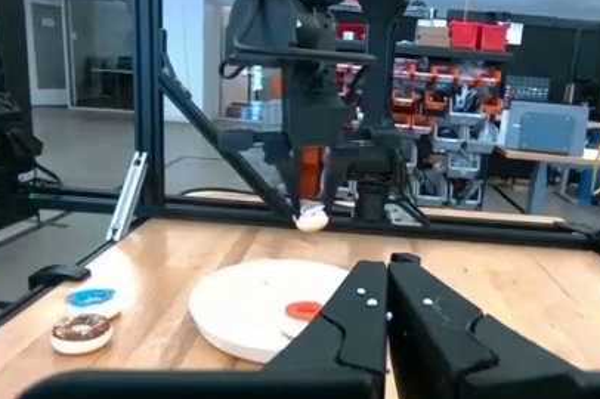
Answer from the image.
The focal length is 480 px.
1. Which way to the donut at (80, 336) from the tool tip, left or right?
I'm going with left.
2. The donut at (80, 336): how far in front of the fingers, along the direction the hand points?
Around 24.7 centimetres forward.
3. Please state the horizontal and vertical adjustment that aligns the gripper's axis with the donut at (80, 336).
The gripper should go 23.7 centimetres left and 20.9 centimetres down.
